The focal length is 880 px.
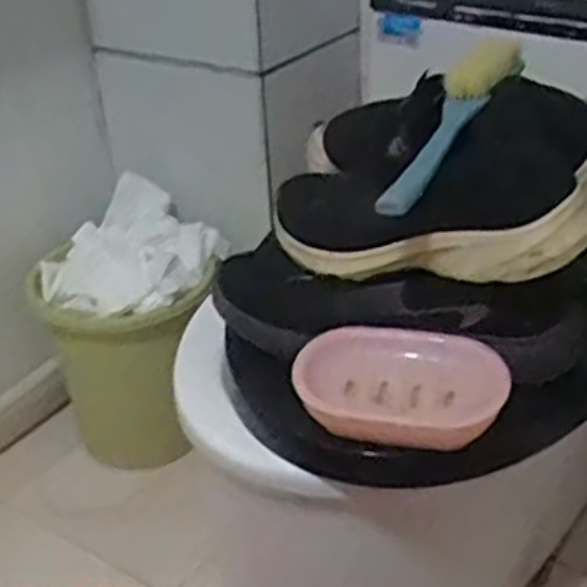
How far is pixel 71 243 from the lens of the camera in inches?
46.34

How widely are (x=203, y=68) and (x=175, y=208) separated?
0.225 m

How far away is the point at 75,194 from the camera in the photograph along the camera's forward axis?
1238 millimetres

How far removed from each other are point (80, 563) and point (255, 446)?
20.63 inches

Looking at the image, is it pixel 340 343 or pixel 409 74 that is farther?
pixel 409 74

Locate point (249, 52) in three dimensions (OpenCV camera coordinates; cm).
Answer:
(-5.4, -29.4, 107.8)

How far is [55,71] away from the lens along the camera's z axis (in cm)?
117.3

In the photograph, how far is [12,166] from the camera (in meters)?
1.148

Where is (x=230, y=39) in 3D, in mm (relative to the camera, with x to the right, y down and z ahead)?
(-78, -313, 1089)

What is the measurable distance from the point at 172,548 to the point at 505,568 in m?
0.403

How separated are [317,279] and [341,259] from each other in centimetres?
3.3

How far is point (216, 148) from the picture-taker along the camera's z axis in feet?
3.928

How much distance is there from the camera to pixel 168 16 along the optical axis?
1.120 metres

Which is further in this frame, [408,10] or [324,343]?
[408,10]

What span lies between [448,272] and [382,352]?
3.14 inches

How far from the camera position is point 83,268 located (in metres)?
1.164

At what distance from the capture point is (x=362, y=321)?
67.4cm

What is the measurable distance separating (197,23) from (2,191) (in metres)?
0.329

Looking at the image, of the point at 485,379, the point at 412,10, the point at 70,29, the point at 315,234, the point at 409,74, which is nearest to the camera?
the point at 485,379

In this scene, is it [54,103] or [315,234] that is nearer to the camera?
[315,234]

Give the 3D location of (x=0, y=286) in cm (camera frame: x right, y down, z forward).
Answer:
(-38.6, -0.9, 116.3)

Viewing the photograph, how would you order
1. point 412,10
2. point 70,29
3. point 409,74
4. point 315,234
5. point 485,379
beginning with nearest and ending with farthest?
point 485,379 < point 315,234 < point 412,10 < point 409,74 < point 70,29

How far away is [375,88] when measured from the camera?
3.777 feet
